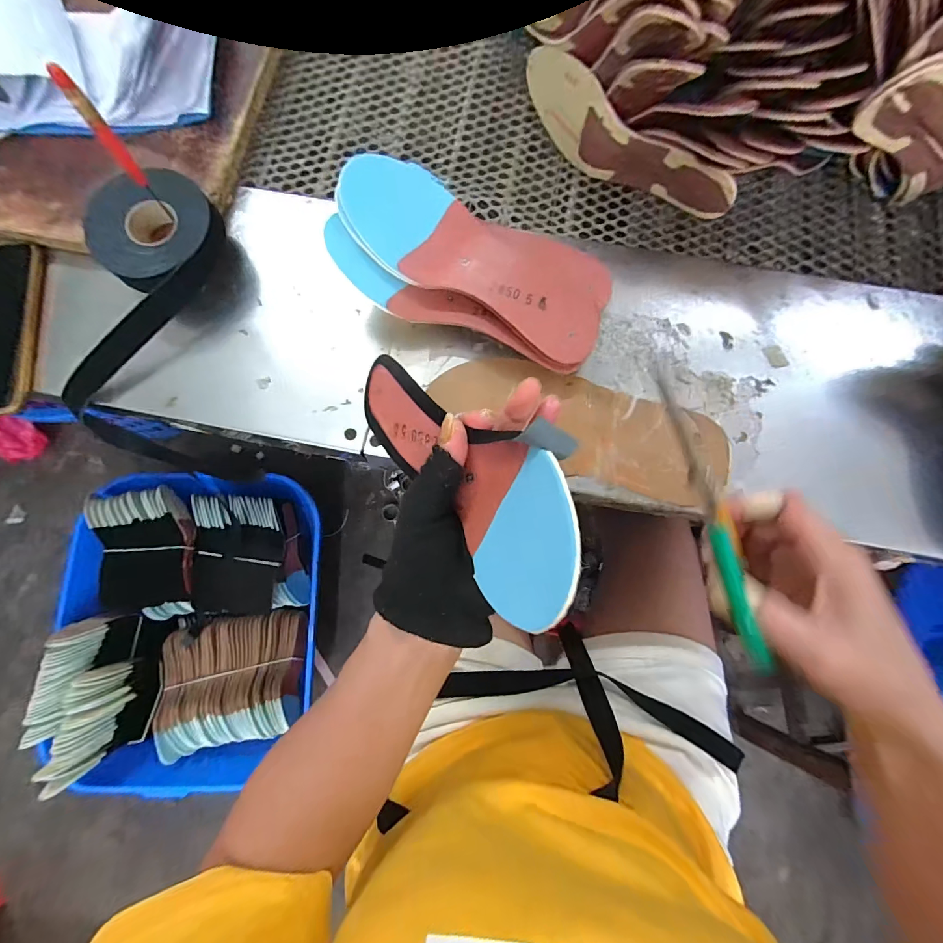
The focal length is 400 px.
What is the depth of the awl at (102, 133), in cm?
29.2
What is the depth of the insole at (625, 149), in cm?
38.3
